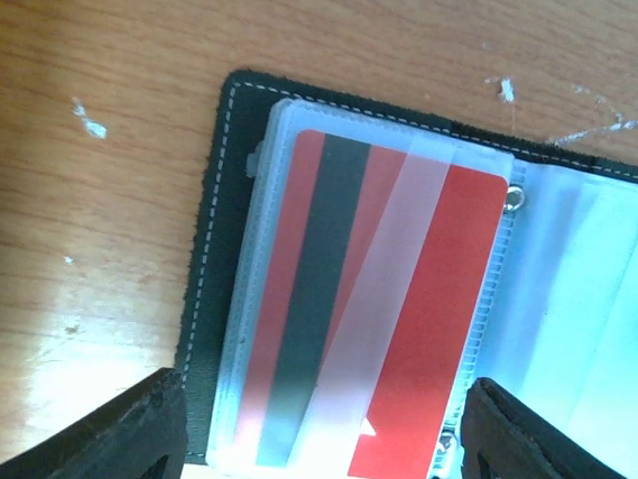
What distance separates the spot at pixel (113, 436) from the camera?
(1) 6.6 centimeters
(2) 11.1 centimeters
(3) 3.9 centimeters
1

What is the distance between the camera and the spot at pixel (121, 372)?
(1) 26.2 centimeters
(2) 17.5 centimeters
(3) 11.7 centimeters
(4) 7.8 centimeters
3

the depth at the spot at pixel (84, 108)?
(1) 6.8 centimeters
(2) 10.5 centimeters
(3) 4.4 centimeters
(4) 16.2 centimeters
2

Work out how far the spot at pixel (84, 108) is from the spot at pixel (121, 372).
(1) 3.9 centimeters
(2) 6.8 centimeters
2

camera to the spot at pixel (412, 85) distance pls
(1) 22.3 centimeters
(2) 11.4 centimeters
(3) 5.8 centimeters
2

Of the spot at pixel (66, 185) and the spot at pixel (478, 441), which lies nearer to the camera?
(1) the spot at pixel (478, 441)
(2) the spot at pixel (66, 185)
1

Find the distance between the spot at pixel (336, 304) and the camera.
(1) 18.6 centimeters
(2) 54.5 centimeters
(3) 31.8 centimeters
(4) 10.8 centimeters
4

